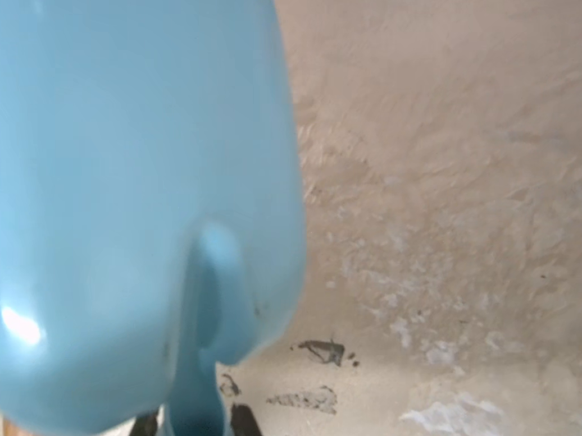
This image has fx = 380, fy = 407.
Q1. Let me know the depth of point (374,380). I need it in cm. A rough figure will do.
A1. about 15 cm

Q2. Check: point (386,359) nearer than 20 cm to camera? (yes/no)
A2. yes

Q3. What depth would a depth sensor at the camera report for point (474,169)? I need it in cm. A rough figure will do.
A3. about 16 cm

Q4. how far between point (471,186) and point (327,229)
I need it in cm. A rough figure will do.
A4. about 5 cm

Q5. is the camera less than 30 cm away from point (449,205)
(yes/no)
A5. yes

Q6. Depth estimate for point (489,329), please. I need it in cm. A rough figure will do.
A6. about 15 cm

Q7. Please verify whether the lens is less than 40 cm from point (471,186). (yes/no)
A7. yes

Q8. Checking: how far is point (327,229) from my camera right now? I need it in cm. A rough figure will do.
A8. about 15 cm

